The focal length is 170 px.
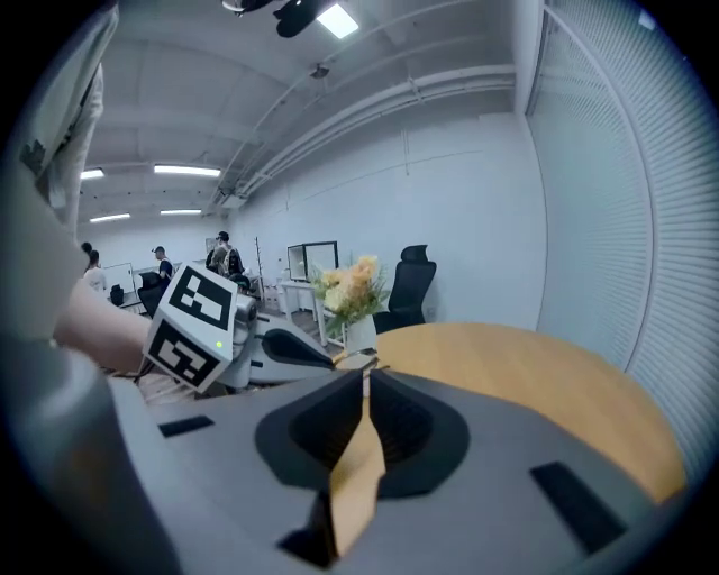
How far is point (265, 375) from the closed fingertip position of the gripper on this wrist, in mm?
96

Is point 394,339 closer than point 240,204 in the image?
Yes

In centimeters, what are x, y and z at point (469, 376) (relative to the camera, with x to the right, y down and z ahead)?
(28.0, 24.7, 39.1)

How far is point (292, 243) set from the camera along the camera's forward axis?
10.234ft

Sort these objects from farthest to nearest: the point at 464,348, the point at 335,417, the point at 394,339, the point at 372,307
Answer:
the point at 394,339 → the point at 464,348 → the point at 372,307 → the point at 335,417

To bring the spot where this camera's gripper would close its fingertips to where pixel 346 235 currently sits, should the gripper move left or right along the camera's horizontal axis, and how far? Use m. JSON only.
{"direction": "left", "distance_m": 0.278}

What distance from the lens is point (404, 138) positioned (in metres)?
1.681

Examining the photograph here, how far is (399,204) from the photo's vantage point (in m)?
1.905

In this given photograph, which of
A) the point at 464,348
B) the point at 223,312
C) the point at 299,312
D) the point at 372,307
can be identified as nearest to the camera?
the point at 223,312

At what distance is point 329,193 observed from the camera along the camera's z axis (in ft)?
8.020

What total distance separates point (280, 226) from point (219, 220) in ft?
12.056

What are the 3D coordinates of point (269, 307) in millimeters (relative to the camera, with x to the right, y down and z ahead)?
(-2320, 493, 3723)

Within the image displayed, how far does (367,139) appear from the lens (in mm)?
1935

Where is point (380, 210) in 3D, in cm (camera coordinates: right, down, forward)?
(17.9, -96.9, 205.3)

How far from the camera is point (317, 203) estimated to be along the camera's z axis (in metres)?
2.615

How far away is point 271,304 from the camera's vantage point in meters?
3.673

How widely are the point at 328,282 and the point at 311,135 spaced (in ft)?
8.270

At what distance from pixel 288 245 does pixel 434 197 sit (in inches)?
109.80

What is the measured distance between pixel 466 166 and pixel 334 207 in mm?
1855

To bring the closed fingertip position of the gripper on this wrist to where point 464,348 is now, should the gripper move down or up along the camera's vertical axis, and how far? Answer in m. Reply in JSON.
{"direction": "down", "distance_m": 0.164}

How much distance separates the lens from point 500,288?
4.750 feet

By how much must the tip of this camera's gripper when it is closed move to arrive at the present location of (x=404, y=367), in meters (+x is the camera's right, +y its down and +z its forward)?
(0.120, 0.185, 0.357)

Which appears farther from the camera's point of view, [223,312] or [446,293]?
[446,293]

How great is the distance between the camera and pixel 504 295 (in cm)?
143.1

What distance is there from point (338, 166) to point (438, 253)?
6.454ft

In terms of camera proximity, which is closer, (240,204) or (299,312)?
(299,312)

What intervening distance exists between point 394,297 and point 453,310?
702 millimetres
